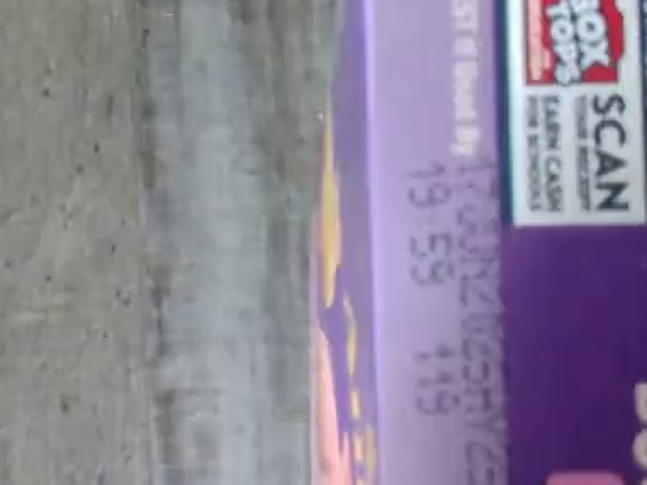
<question>How far apart are the spot at pixel (128,200) and the spot at pixel (106,307) in real space, point to point in centimetres? Tell me briefly.</question>
<answer>approx 4.2 cm</answer>
<question>Distance of the spot at pixel (170,231) from the lens in centimetres? Answer in a sentence.</question>
<answer>The depth is 38.8 cm.</answer>
<question>Estimate how far the spot at pixel (119,5) lies from the spot at pixel (123,294) in the physical scene. [centimetres] Answer in a sentence.</question>
<answer>They're about 11.1 cm apart.</answer>
<question>Is the spot at pixel (128,200) at less than 20 cm from the camera? (Y/N)</question>
<answer>N</answer>
<question>Tell me if the spot at pixel (119,5) is nearer to the camera than 80 cm. (Y/N)</question>
<answer>Y</answer>
